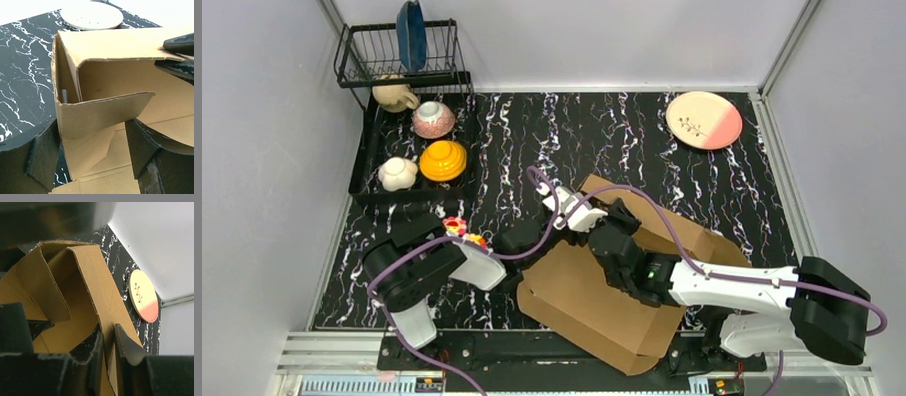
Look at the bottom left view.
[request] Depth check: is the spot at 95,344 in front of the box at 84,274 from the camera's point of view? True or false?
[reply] True.
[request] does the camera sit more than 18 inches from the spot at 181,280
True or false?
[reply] True.
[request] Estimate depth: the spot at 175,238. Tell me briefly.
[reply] The spot at 175,238 lies at roughly 22.0 inches from the camera.
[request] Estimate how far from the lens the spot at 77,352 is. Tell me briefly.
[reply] Measured from the camera, the spot at 77,352 is 2.8 inches away.
